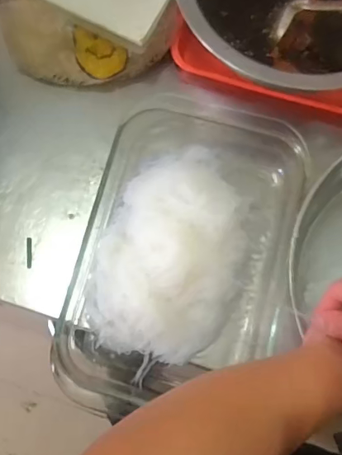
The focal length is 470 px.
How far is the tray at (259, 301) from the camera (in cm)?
56.7
